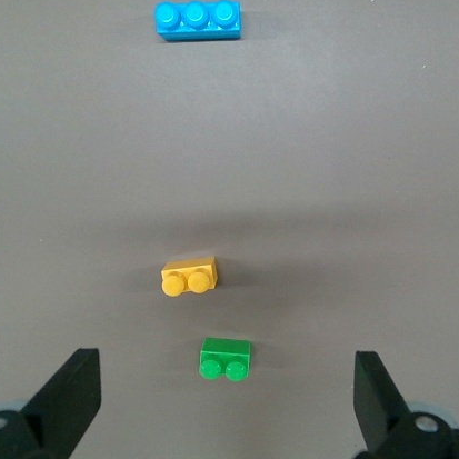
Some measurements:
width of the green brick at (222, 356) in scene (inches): 1.7
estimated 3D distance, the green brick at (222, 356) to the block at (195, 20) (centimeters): 39.8
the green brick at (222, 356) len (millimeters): 61
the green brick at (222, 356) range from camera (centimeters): 54.0
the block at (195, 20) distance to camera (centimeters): 46.3
